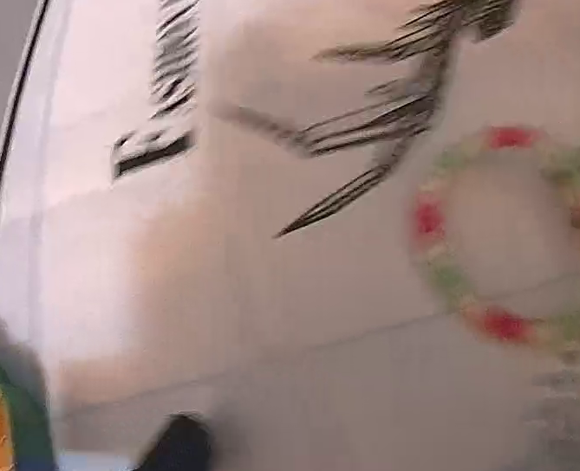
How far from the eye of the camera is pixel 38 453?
0.12 metres

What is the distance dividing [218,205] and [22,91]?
0.375 ft

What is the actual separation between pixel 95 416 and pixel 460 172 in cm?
11.4

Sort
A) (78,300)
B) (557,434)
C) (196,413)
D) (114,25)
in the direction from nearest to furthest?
(557,434), (196,413), (78,300), (114,25)

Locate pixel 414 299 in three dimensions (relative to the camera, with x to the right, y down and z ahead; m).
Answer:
(0.029, 0.015, 0.121)

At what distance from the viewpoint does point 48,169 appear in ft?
0.55

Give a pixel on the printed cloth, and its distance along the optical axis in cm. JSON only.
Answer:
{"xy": [263, 286], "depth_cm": 13.1}

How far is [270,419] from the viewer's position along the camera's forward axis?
0.12m

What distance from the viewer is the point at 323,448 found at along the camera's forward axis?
111 mm

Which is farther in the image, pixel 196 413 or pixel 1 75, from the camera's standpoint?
pixel 1 75

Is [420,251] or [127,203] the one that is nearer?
[420,251]

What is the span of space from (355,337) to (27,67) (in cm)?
17.7

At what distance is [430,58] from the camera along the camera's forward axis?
153 millimetres

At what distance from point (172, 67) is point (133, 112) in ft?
0.07

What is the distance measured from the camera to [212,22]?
18.1 centimetres

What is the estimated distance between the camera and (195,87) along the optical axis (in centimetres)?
16.7

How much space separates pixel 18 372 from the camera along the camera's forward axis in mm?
138

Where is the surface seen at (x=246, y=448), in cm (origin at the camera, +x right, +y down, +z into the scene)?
(-1.1, 4.8, 11.5)
